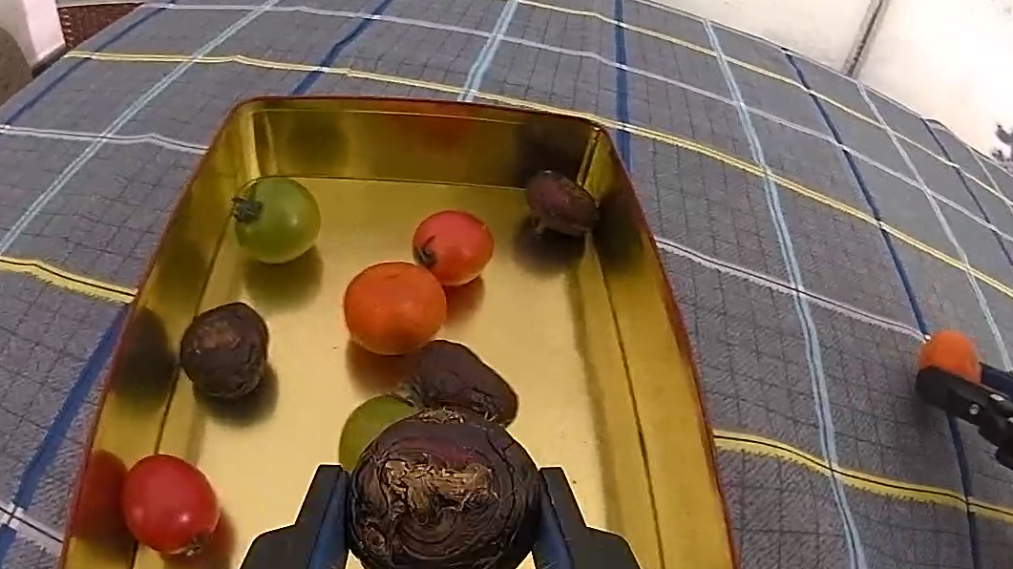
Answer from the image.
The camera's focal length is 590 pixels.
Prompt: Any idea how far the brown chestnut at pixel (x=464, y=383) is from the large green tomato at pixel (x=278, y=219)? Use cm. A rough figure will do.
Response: That's roughly 11 centimeters.

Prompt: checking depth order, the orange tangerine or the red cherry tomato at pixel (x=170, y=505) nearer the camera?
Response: The red cherry tomato, by the look of it.

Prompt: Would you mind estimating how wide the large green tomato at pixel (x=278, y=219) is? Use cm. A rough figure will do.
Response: Around 4 centimeters across.

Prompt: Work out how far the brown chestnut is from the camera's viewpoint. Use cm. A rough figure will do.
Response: That's 18 centimeters.

